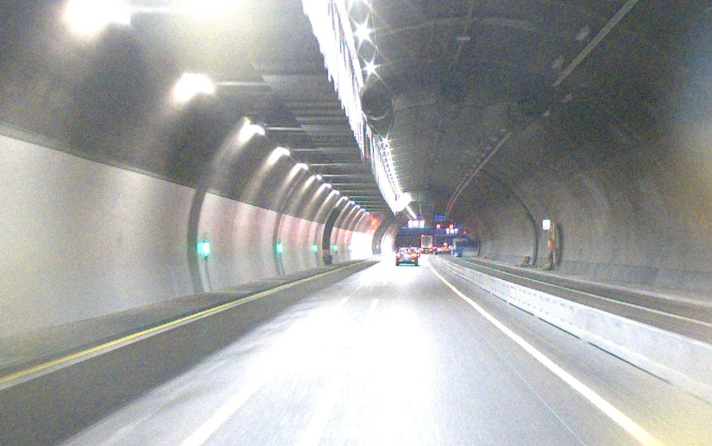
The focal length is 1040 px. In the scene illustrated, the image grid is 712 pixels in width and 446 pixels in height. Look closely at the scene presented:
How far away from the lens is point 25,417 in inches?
378

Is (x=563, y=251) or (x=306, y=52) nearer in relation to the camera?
(x=306, y=52)

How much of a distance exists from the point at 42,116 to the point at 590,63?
68.2ft

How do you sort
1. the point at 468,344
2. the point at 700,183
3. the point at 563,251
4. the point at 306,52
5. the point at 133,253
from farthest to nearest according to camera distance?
the point at 563,251 > the point at 700,183 > the point at 133,253 > the point at 306,52 > the point at 468,344

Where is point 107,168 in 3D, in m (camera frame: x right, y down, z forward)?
(-5.09, -1.07, 21.83)

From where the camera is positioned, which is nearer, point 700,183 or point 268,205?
point 700,183

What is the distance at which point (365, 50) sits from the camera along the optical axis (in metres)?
33.3

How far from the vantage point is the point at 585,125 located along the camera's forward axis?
43.2 metres

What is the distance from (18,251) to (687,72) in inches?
739

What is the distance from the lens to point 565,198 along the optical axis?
6183cm

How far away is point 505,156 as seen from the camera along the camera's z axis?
66.2 metres

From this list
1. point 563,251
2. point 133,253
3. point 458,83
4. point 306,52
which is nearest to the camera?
point 306,52

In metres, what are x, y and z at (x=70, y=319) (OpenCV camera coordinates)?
(-5.25, 1.70, 19.58)

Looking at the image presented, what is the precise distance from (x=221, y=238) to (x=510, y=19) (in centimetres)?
1228

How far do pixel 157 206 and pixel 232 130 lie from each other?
4.65 m

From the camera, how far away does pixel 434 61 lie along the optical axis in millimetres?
38644

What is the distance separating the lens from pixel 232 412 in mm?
9791

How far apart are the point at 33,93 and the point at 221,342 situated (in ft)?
15.4

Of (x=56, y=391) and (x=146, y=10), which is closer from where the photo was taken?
(x=56, y=391)

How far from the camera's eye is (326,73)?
23.1 m

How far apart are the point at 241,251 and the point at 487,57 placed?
11883mm

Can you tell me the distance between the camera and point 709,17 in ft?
78.4

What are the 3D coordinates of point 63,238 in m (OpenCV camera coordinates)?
(-5.43, 0.28, 19.83)
